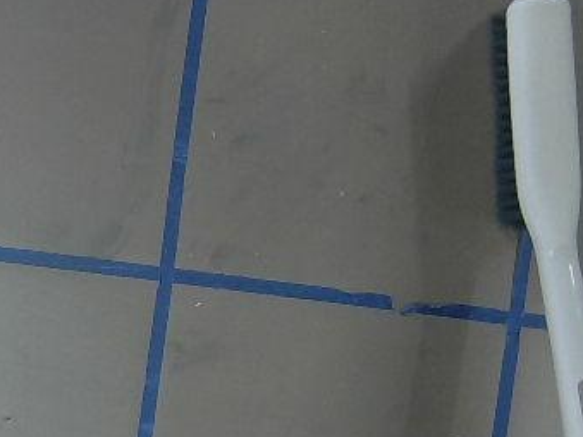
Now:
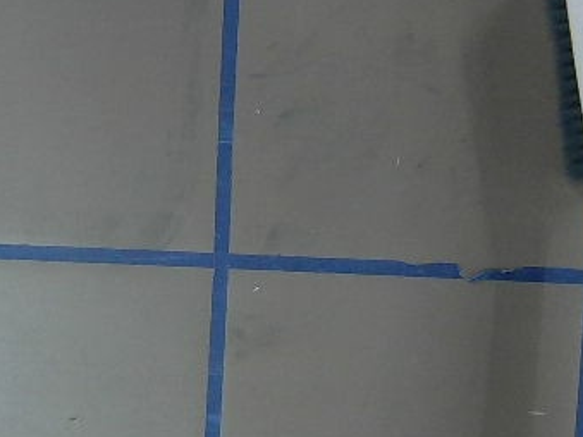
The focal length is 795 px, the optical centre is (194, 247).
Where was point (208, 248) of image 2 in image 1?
[155, 261]
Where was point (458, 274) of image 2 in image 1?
[390, 305]
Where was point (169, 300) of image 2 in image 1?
[112, 309]
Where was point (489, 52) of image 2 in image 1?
[434, 99]
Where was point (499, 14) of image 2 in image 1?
[446, 64]
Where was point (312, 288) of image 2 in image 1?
[251, 308]
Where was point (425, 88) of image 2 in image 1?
[373, 127]
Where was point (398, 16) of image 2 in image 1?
[352, 56]
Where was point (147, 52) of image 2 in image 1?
[111, 67]
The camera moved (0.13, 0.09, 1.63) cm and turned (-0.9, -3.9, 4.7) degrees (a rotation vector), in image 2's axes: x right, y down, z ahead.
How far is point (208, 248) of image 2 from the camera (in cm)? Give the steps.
In image 1: (155, 261)
Lens distortion: small
Without the rotation = (155, 261) rotated by (0.9, 3.9, -4.7) degrees = (210, 249)
Parallax in x = 210 − 208 = 2 px, too small to triangulate
Estimated depth ≈ 52.0 cm
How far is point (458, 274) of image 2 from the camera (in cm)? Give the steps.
In image 1: (390, 305)
Lens distortion: small
Without the rotation = (390, 305) rotated by (0.9, 3.9, -4.7) degrees = (452, 275)
Parallax in x = 452 − 458 = -6 px, too small to triangulate
Estimated depth ≈ 51.4 cm
